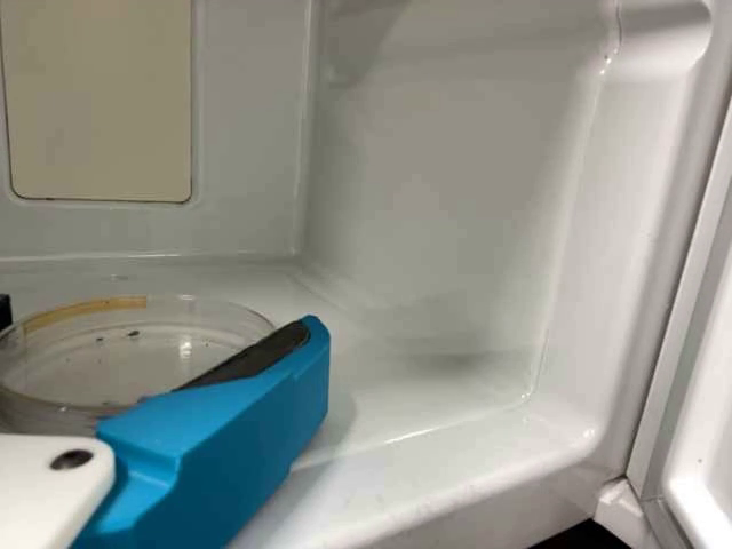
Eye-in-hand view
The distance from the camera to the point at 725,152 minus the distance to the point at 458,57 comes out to -8.3 cm.
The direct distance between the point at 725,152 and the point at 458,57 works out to 12.0 cm.
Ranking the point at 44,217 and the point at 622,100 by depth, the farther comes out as the point at 44,217.
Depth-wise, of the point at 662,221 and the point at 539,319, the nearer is the point at 662,221.
